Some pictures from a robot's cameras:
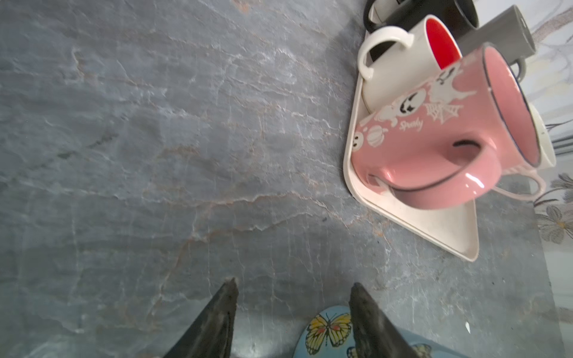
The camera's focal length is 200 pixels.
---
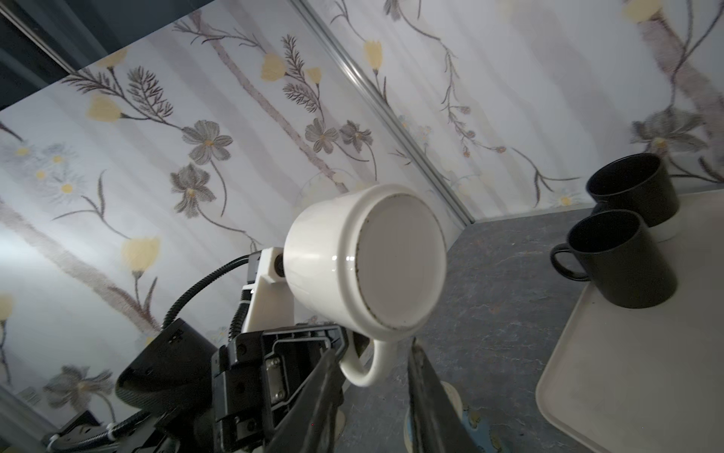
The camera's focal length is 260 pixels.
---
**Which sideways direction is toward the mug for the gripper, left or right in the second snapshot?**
Right

